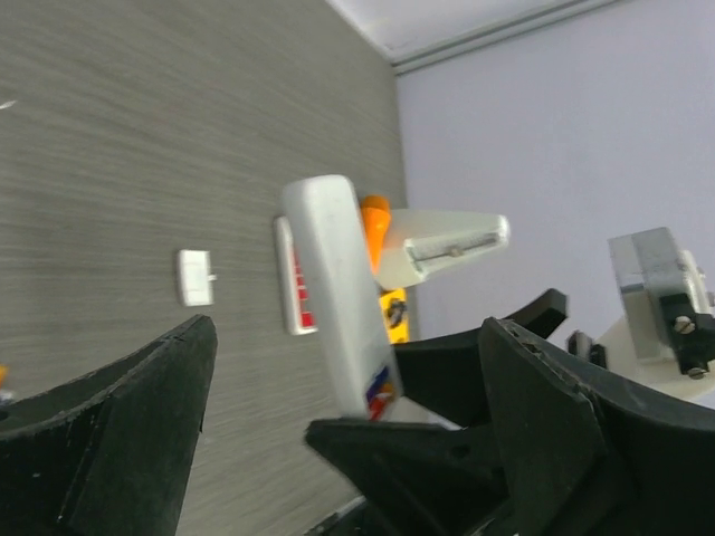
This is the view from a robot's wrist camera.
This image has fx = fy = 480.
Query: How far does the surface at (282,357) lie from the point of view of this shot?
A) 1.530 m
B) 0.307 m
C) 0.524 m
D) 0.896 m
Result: C
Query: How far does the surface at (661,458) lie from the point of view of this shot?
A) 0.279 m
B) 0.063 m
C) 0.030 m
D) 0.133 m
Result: B
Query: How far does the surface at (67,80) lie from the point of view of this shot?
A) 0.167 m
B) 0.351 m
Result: B
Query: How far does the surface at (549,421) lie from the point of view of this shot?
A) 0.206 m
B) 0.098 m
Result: B
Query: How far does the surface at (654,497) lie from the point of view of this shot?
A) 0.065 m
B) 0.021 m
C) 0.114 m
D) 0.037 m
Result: A
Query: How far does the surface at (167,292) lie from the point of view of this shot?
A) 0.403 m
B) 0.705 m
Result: A
